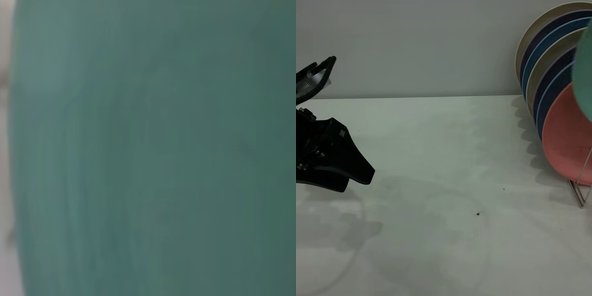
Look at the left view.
Please determine how far apart the point at [2, 218] and the point at [3, 152] are. In mm, please. Just the number. Answer: 38
What's the z-distance of the point at [3, 152] from the camera (mm)? Just the number. Answer: 379
How far into the scene is the point at [3, 153], counting from the camera (mm)? Just the number. Answer: 379
